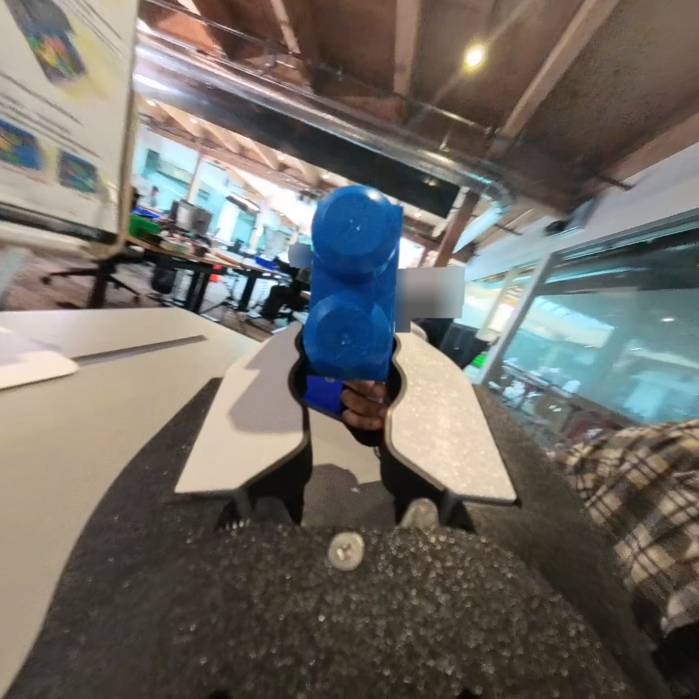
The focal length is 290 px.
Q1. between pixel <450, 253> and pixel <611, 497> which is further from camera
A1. Pixel <450, 253>

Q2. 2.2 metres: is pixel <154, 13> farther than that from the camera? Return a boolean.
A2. True

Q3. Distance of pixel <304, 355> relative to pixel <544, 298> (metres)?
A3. About 4.35 metres

